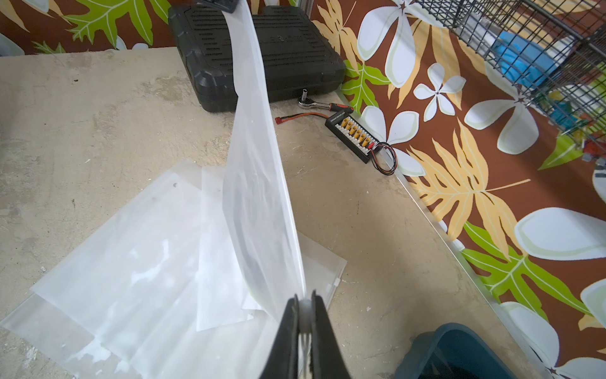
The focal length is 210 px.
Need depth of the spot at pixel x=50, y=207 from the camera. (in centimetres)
It's roughly 31.4 cm from the lens.
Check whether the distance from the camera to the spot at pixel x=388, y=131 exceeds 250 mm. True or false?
True.
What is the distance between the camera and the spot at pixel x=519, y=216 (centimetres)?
It's roughly 36.2 cm from the lens.
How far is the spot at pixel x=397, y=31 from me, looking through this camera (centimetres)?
Estimated at 45.0 cm.
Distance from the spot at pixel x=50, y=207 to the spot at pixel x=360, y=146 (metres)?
Just about 0.557 m.
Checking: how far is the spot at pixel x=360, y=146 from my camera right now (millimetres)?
It's 500 mm away.
